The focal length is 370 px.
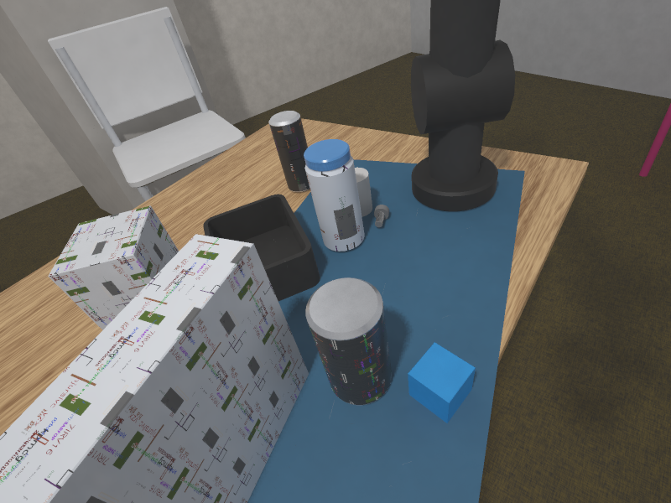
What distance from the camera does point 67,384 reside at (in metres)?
0.205

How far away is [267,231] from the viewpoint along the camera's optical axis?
59.6 centimetres

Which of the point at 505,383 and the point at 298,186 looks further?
the point at 505,383

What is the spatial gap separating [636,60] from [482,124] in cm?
220.7

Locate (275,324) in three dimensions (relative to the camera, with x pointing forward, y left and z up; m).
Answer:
(0.318, 0.052, -0.063)

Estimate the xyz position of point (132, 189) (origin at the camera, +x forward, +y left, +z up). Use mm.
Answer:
(1634, 907, 275)

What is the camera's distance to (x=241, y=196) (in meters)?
0.698

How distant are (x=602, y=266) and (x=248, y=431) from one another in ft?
4.351

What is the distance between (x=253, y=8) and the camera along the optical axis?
2.395 metres

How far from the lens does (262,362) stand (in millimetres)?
308

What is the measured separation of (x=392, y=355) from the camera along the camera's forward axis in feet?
1.311

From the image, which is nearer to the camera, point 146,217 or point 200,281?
point 200,281

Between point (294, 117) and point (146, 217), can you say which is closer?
point (146, 217)

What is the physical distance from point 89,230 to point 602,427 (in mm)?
1105

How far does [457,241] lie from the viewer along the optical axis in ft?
1.676

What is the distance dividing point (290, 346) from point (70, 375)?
7.06 inches

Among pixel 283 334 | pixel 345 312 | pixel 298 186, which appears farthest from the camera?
pixel 298 186

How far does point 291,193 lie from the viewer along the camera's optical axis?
67.7 centimetres

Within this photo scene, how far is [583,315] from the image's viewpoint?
3.592 feet

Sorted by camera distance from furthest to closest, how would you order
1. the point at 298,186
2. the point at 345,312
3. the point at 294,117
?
the point at 298,186
the point at 294,117
the point at 345,312

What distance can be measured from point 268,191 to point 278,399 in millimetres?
439

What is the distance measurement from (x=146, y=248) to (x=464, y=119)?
407 millimetres

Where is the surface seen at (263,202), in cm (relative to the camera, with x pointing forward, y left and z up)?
(56.2, 11.0, 7.5)
